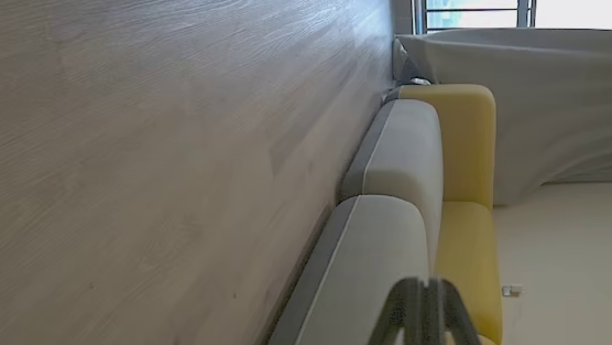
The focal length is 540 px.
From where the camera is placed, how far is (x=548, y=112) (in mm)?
3255

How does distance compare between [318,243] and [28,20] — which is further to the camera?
[318,243]

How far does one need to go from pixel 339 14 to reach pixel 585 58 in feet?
6.25

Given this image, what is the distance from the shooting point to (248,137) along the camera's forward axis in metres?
1.28

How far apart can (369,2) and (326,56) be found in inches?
35.67

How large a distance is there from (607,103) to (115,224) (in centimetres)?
328.9

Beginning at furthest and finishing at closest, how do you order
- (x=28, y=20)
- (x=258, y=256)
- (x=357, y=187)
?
(x=357, y=187), (x=258, y=256), (x=28, y=20)

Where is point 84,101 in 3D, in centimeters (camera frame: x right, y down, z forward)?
(-27.6, -8.7, 78.1)

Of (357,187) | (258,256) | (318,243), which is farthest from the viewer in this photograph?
(357,187)

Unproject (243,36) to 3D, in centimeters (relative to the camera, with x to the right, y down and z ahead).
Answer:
(-12.8, -29.4, 127.9)

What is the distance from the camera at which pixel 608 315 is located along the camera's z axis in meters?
2.27

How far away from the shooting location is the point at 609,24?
3331 mm

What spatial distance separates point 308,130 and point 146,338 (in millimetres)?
937

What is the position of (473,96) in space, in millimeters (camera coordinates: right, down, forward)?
(872, -410, 2781)

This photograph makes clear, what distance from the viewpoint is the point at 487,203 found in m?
2.86

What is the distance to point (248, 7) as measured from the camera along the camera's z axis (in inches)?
50.96

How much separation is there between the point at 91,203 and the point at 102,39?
0.22 meters

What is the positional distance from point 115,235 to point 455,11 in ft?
10.36

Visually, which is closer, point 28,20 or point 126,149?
point 28,20

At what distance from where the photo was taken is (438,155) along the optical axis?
2.46 m

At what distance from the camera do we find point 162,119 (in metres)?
0.96

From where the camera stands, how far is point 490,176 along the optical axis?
9.353ft

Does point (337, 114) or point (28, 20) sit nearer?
point (28, 20)
